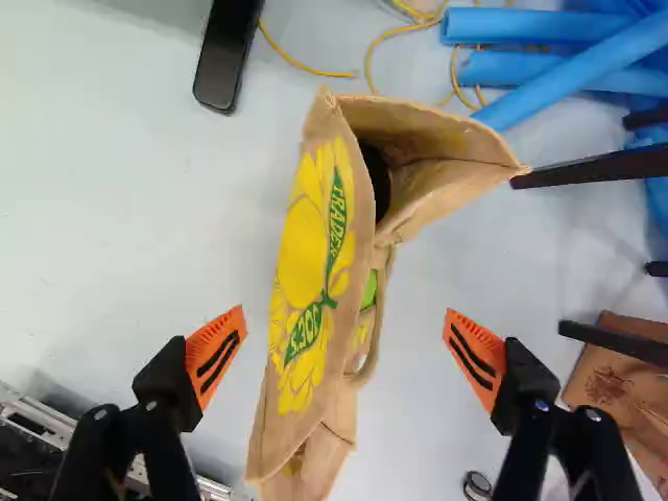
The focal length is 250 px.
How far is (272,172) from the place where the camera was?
19.55 inches

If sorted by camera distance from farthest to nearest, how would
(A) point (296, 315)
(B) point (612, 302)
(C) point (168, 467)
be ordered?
(B) point (612, 302), (A) point (296, 315), (C) point (168, 467)

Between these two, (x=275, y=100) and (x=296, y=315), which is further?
(x=275, y=100)

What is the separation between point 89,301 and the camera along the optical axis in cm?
47.1

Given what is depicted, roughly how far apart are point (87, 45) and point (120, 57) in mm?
60

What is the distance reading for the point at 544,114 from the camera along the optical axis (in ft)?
1.911

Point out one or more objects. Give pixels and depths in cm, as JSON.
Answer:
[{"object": "yellow-and-tan fabric bag", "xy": [313, 312], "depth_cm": 34.2}]

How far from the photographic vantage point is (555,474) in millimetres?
782

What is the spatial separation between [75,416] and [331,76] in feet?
2.845

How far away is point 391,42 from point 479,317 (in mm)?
653

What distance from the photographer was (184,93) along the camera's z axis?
0.449 m

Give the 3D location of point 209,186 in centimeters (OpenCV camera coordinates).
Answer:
(-25.8, -14.4, 48.0)

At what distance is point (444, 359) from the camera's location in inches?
25.03

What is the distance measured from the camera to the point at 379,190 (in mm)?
525

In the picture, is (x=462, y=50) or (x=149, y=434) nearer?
(x=149, y=434)

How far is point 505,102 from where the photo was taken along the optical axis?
0.439 metres

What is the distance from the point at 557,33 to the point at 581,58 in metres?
0.118

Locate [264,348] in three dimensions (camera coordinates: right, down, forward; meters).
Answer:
(-0.172, 0.190, 0.546)
